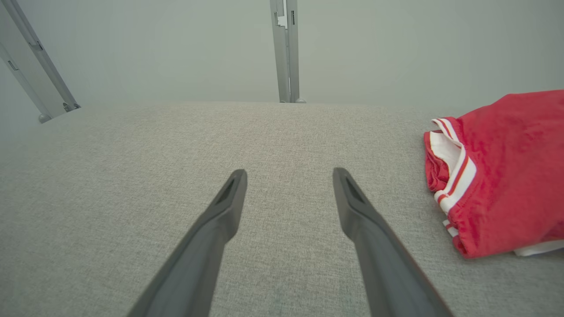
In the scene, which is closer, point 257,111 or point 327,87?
point 257,111

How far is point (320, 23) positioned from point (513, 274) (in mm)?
661

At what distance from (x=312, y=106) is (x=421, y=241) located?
0.988 ft

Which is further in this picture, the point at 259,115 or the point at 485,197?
the point at 259,115

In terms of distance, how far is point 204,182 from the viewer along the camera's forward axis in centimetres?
24.9

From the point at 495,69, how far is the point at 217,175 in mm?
806

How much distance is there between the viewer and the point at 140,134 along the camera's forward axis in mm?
358

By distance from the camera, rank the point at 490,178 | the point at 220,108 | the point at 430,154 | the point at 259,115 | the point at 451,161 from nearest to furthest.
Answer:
the point at 490,178 < the point at 451,161 < the point at 430,154 < the point at 259,115 < the point at 220,108

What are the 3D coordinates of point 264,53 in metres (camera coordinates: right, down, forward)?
(-0.052, -0.329, 0.688)

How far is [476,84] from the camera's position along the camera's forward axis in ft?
2.031

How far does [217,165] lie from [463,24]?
0.716 m

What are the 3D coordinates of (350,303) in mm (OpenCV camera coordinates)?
(48, 101, 149)

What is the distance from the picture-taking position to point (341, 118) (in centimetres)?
35.7

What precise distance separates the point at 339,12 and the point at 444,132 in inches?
19.75

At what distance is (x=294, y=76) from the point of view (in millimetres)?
724

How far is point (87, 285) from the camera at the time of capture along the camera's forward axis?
0.568 ft

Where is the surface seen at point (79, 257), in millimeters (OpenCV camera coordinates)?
(-186, 92, 192)

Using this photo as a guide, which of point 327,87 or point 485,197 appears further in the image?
point 327,87

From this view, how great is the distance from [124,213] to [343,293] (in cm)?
22.5

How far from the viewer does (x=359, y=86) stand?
69.7cm

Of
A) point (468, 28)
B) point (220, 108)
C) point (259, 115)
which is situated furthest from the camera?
point (468, 28)

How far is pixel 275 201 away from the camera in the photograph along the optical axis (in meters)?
0.219

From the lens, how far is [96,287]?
0.564 feet
